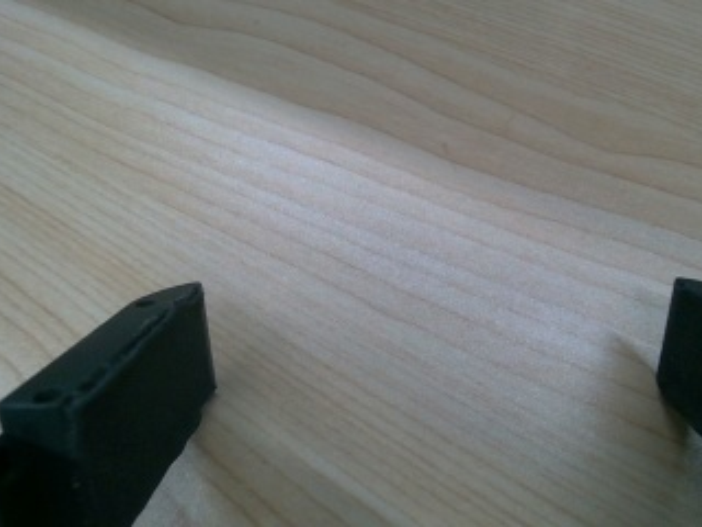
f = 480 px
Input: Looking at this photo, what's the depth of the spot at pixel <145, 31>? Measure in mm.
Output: 154 millimetres
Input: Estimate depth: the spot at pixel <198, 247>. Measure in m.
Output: 0.117 metres
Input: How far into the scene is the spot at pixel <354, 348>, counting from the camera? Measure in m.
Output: 0.102 metres
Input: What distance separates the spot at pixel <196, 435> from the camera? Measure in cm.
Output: 9.7 centimetres
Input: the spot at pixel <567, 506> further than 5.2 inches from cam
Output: no
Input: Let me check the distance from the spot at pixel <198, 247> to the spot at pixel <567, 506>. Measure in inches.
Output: 3.8 inches
